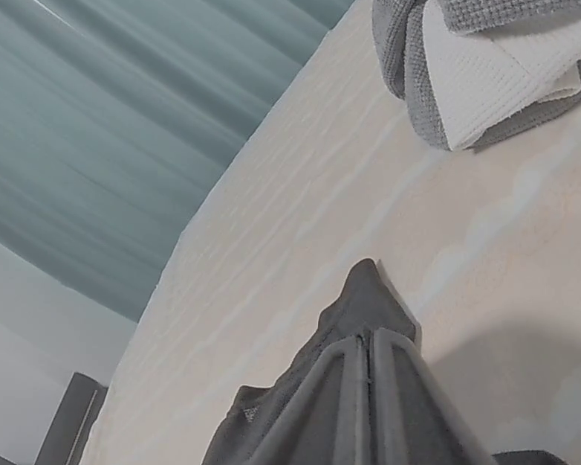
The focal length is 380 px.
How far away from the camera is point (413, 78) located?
198mm

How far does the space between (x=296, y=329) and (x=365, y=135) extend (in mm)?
164

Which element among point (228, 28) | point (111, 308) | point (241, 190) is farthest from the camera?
point (111, 308)

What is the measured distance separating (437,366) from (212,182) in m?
1.675

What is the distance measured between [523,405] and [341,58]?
1.976ft

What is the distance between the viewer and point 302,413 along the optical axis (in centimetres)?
7.5

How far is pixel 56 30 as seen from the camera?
134.8cm

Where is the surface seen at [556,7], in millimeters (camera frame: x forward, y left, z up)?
(91, -85, 70)

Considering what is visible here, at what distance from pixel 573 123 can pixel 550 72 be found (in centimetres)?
2.7

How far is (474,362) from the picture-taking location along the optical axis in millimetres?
123

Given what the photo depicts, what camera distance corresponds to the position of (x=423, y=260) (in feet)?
0.567

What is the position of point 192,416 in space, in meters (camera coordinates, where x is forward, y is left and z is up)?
(0.352, 0.092, -0.170)

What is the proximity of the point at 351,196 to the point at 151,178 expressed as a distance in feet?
5.406

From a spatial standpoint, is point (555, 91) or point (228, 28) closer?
point (555, 91)

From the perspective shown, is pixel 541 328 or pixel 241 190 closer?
pixel 541 328

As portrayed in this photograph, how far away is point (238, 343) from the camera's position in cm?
34.1

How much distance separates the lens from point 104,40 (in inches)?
53.76

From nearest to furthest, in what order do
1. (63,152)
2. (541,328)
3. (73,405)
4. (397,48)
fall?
(541,328) → (397,48) → (63,152) → (73,405)

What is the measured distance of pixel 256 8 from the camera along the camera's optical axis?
123.5cm

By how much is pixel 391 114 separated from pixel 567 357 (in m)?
0.231

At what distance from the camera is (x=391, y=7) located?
0.695 feet

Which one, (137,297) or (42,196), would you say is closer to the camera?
(42,196)

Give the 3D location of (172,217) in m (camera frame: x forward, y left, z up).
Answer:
(1.902, 0.578, 0.060)
